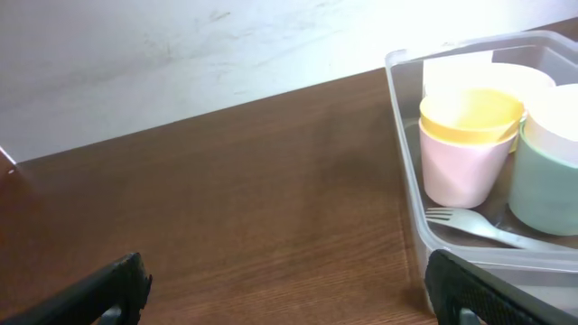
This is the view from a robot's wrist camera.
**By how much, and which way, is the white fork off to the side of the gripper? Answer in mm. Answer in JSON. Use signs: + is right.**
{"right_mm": 159}

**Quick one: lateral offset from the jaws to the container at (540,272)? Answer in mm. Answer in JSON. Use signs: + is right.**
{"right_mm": 127}

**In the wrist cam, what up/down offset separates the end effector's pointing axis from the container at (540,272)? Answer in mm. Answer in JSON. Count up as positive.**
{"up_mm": -42}

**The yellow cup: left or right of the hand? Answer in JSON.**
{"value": "right"}

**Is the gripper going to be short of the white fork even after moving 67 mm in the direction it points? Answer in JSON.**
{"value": true}

